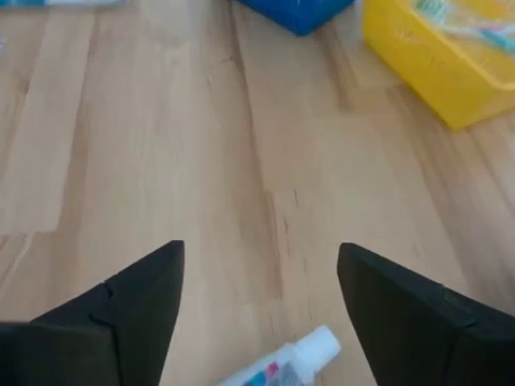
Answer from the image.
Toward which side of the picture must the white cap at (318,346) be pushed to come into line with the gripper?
Left.
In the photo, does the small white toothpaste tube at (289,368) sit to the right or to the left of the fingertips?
Right.
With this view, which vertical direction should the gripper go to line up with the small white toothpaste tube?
Down.
